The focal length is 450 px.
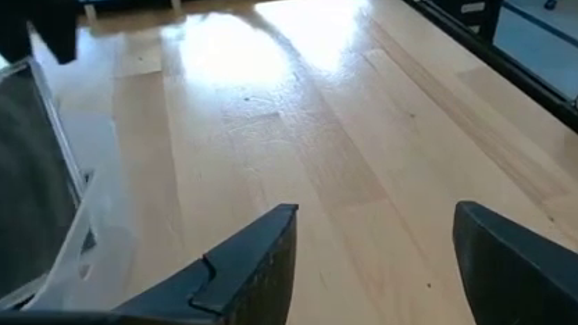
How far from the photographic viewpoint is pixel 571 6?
8.418 ft

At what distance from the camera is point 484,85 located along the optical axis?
428 mm

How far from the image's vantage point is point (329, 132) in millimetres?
381

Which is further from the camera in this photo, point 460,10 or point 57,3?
point 460,10

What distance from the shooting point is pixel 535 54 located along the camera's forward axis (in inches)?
83.19

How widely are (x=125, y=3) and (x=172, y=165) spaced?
344 millimetres

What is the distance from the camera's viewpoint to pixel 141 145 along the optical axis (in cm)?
37.9

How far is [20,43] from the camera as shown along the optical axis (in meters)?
0.27

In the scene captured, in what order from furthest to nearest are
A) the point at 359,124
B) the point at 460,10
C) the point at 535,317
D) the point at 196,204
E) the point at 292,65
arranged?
the point at 460,10, the point at 292,65, the point at 359,124, the point at 196,204, the point at 535,317

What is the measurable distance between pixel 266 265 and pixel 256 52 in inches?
17.48

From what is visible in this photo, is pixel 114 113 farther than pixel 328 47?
No

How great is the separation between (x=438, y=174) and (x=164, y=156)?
214mm

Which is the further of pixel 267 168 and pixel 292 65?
pixel 292 65

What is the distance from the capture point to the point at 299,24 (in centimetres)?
55.6

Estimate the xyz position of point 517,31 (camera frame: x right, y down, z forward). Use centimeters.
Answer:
(124.6, -71.6, 233.1)

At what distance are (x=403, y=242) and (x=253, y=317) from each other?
0.23 m

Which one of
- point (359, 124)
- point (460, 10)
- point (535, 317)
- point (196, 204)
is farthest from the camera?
point (460, 10)

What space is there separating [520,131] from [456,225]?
12.31 inches

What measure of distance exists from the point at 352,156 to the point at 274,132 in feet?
0.24

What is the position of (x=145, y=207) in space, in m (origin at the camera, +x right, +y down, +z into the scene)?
(-0.099, 0.031, 0.323)

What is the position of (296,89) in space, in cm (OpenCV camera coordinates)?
(0.8, -7.1, 43.5)

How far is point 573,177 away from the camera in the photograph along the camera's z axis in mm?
323

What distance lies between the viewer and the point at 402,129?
37.8cm
